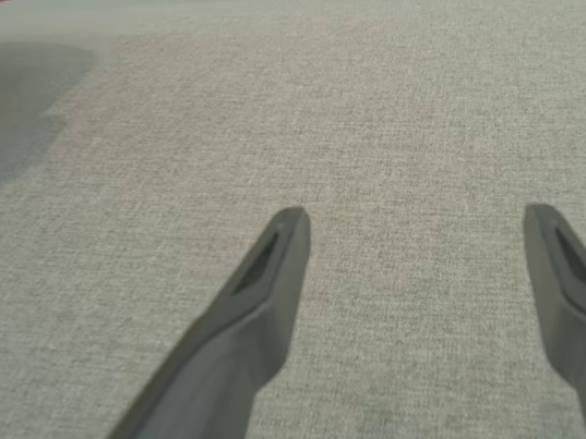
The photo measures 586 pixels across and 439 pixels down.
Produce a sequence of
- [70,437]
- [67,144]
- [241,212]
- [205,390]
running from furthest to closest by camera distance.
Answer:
[67,144] → [241,212] → [70,437] → [205,390]

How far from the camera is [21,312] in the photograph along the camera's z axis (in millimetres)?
200

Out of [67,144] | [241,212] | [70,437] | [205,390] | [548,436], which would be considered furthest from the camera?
[67,144]

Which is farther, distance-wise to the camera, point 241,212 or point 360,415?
point 241,212

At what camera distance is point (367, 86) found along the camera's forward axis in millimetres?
250

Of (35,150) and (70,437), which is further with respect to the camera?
(35,150)

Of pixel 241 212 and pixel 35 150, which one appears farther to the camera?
pixel 35 150

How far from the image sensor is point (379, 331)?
0.531ft

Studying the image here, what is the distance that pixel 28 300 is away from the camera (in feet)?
0.667

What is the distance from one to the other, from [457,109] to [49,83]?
223 millimetres

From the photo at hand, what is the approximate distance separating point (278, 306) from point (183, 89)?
0.695 ft

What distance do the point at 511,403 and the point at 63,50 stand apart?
32.2cm

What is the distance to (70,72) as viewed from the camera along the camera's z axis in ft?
1.047

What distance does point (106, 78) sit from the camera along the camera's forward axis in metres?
0.305

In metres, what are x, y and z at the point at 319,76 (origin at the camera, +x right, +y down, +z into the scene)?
(0.013, -0.072, 0.266)

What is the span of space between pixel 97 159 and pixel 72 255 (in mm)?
55

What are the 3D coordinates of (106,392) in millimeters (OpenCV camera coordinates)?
(-53, 50, 172)

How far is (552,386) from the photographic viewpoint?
0.139 metres

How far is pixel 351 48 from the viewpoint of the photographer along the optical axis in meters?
0.280

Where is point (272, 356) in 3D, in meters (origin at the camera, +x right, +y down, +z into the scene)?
(-0.003, 0.022, 0.090)

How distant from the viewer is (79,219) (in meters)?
0.226

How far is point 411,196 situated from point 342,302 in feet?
0.164

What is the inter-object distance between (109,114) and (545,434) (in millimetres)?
235
